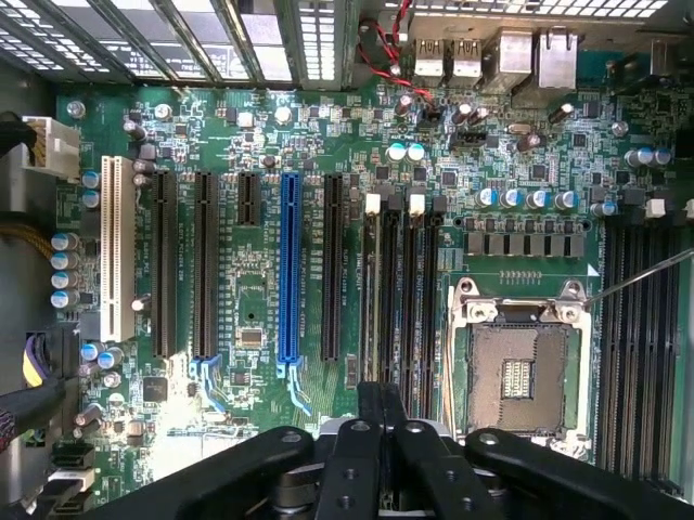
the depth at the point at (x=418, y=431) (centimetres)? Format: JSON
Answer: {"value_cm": 10.8}
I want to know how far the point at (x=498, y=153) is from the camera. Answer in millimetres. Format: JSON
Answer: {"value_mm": 213}
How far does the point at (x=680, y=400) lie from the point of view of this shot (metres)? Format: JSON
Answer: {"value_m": 0.219}
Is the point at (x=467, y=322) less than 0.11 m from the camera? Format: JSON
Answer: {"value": false}
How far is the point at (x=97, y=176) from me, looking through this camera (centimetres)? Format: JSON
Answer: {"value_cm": 19.9}
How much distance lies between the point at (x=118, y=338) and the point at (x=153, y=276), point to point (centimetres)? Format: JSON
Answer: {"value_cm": 3.2}
